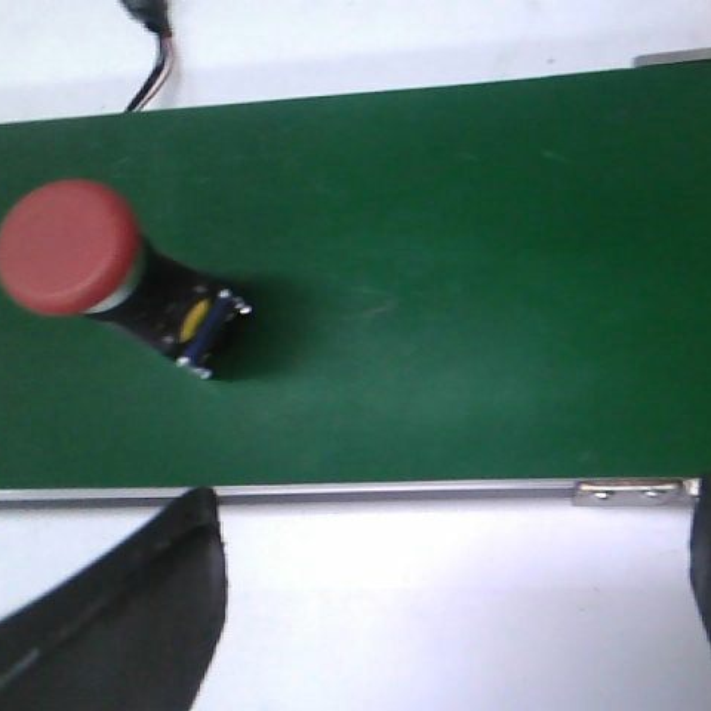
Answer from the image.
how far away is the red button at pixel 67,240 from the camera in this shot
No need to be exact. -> approx. 19 cm
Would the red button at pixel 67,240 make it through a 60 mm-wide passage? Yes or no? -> yes
